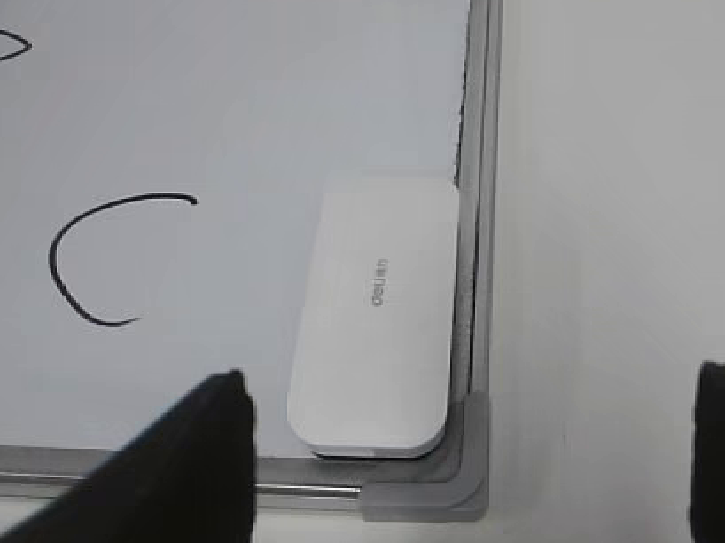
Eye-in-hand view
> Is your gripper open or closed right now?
Open
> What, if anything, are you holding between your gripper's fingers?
I'm not holding anything.
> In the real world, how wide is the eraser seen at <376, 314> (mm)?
64 mm
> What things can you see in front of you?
I can see a whiteboard with a grey frame and black marker lines, a white deli-branded eraser lying on it, a white surface, and the dark fingers of my gripper.
